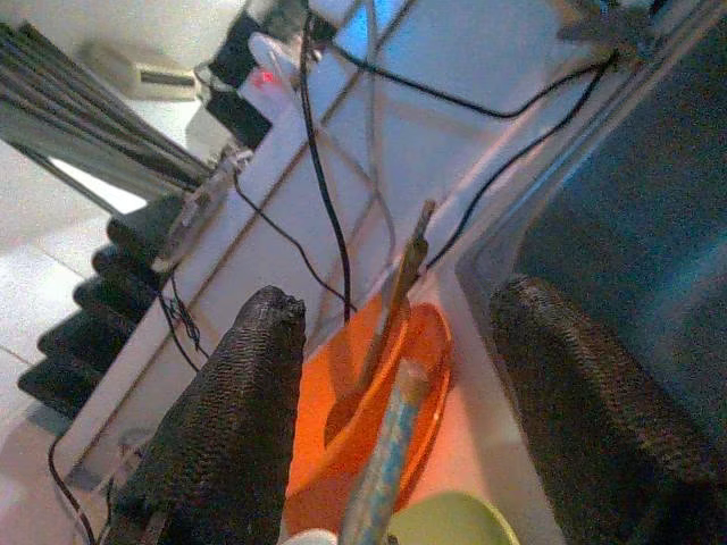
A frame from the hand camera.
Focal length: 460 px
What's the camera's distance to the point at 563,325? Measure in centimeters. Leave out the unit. 7.8
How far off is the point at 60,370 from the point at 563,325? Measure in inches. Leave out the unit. 30.7
